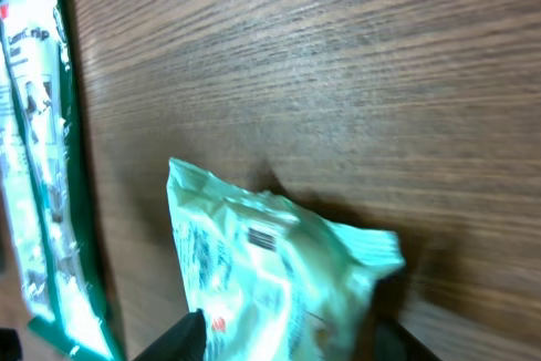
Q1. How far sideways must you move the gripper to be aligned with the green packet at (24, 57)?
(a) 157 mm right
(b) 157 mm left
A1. b

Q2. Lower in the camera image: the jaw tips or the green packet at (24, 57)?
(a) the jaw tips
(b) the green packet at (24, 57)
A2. a

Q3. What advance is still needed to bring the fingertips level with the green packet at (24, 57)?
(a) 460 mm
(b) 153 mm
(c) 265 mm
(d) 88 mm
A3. b

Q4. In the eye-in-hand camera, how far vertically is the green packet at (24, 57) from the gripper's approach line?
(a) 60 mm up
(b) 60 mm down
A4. a

